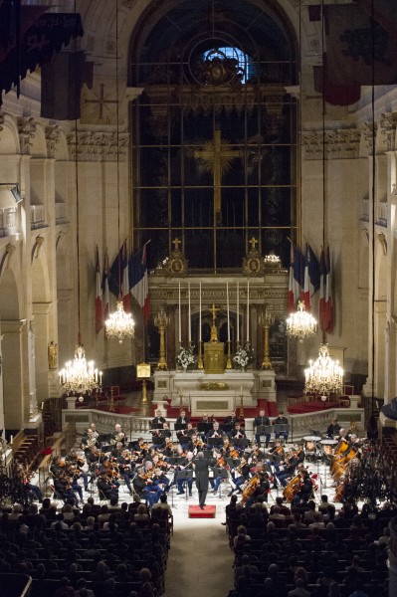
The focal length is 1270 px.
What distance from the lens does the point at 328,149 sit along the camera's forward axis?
41.9 metres

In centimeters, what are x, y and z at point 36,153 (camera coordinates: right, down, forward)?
(-479, -428, 3744)

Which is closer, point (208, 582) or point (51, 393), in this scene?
point (208, 582)

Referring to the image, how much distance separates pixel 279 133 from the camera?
4312 cm

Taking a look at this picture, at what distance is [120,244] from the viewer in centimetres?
4219

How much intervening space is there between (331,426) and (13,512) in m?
11.7

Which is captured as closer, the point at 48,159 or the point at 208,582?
the point at 208,582

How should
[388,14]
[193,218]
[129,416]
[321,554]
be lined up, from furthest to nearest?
1. [193,218]
2. [129,416]
3. [388,14]
4. [321,554]

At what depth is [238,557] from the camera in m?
22.8

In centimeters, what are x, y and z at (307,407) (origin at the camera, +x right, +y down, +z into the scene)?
(332, 331, 3850)

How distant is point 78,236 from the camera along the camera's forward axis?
40.0 metres

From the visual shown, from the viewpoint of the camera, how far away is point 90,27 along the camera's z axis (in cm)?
4097

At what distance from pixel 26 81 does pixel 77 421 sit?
9.97 metres

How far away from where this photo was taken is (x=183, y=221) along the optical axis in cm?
4338

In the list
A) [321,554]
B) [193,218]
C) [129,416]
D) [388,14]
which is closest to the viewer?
[321,554]

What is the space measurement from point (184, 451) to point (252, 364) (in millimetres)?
7714

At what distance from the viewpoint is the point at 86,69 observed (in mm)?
37219

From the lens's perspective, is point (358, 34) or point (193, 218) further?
point (193, 218)

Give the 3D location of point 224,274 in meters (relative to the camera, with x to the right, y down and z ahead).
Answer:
(0.86, -0.81, 42.19)

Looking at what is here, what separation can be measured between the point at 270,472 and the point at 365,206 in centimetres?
1241

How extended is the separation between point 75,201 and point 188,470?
45.7ft

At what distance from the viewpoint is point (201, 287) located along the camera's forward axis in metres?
41.8

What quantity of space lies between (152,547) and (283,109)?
907 inches
